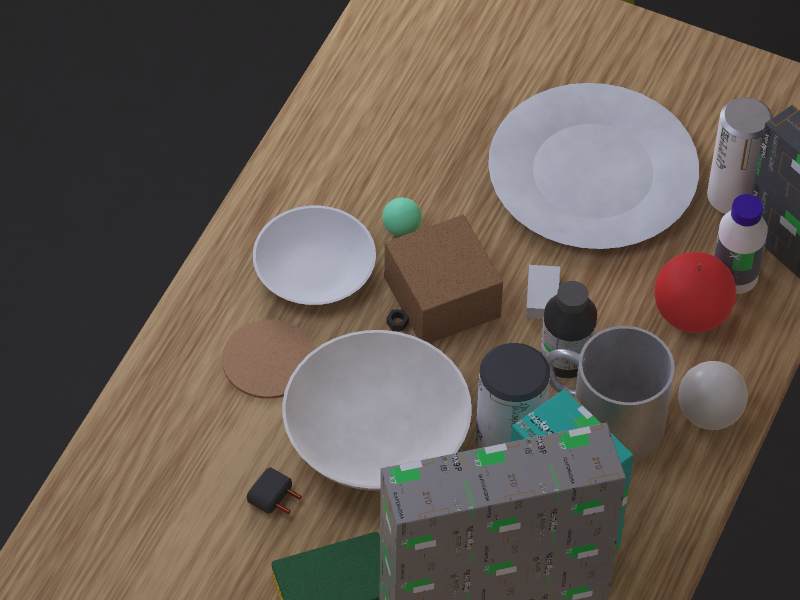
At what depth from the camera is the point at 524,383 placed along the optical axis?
2.539 m

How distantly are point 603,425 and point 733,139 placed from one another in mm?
517

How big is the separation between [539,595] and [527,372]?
245mm

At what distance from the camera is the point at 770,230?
2756 millimetres

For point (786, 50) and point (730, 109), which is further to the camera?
point (786, 50)

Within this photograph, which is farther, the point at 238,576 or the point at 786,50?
the point at 786,50

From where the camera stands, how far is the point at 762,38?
13.564 feet

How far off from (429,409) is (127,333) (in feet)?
4.025

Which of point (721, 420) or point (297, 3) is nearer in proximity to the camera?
point (721, 420)

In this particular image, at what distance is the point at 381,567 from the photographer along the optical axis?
239.0 cm

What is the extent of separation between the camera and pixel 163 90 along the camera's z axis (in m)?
4.063

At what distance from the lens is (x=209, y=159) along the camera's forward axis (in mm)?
3989

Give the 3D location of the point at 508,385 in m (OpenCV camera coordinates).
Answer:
(0.101, 0.079, 2.537)

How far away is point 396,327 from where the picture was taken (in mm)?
2715

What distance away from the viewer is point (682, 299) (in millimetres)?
2670

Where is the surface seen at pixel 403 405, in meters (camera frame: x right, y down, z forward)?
(0.003, 0.103, 2.663)

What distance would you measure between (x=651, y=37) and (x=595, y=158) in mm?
183
